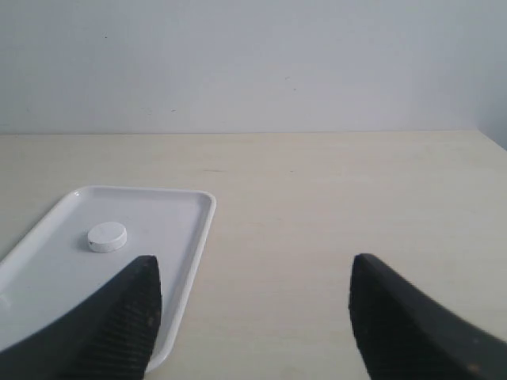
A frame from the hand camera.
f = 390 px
depth reading for the white tray located at <51, 271>: 39.6 centimeters
L/R offset to the white tray located at <51, 271>: 20.0 centimeters to the left
